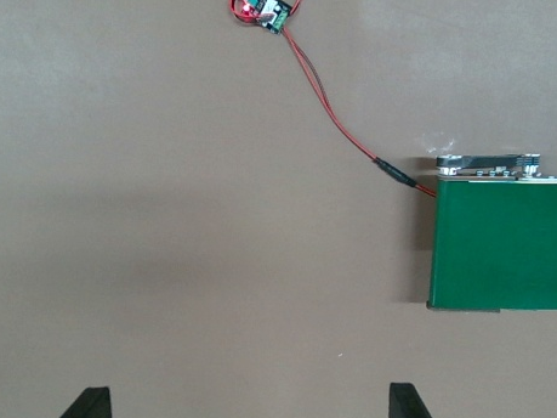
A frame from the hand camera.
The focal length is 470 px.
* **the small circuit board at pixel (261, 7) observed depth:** 537 mm
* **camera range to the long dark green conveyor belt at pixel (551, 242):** 516 mm
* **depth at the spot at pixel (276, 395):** 653 mm
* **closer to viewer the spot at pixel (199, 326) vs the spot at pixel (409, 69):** the spot at pixel (409, 69)
